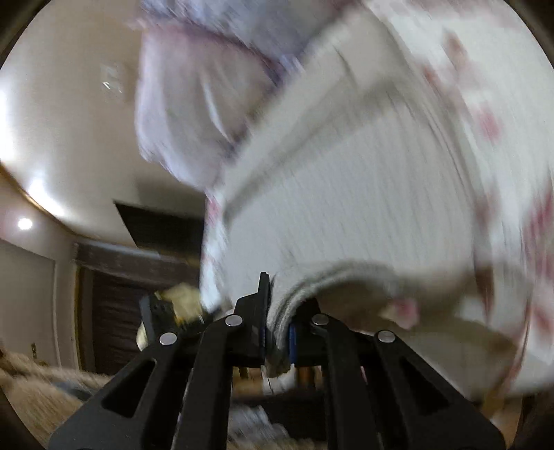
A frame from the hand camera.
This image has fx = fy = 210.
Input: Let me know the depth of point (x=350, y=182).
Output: 15.9cm
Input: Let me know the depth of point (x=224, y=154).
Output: 55.2cm
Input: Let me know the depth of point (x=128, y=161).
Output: 80.7cm
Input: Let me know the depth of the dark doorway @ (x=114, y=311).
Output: 258.3cm
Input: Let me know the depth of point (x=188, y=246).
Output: 143.8cm
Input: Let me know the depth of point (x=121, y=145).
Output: 69.6cm
